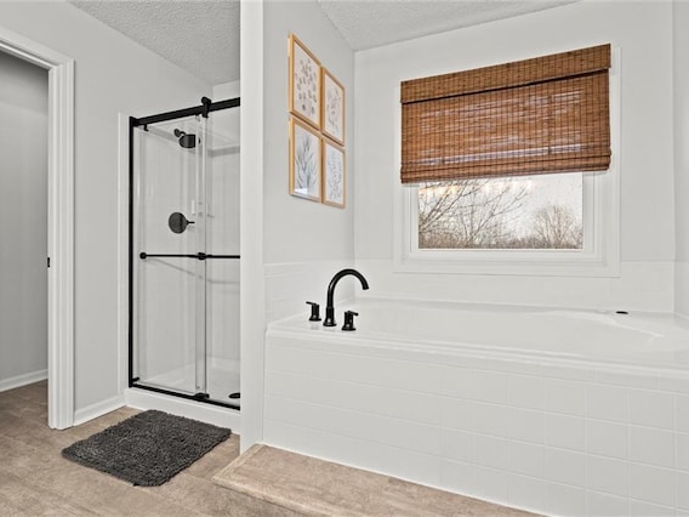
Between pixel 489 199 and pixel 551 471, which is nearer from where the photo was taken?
pixel 551 471

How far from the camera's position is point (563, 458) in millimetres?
1166

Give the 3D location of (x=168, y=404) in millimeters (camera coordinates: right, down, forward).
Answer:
(-1095, 907, 2521)

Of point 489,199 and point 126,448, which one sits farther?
point 489,199

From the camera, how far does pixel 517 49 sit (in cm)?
244

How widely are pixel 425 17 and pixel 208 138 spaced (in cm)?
159

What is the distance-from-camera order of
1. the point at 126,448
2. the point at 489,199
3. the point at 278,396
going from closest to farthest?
the point at 278,396 → the point at 126,448 → the point at 489,199

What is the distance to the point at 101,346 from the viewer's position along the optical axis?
8.53 feet

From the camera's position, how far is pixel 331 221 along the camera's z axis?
2.52 meters

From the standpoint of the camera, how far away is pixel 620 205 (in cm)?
223

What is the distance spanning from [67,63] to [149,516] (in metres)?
2.47

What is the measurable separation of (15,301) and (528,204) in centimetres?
372

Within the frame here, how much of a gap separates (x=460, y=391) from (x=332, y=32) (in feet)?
7.55

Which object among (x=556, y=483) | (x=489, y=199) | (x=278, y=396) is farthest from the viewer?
(x=489, y=199)

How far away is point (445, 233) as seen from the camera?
2722 mm

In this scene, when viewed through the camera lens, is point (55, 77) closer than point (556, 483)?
No

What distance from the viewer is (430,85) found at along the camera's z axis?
2.63 metres

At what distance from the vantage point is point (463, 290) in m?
2.60

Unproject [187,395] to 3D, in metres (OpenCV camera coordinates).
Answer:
(-0.97, 0.84, 2.51)

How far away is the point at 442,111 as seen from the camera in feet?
8.52

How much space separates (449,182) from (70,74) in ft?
7.93

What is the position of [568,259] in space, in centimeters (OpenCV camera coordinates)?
(133, 0, 237)

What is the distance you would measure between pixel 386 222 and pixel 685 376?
6.36ft
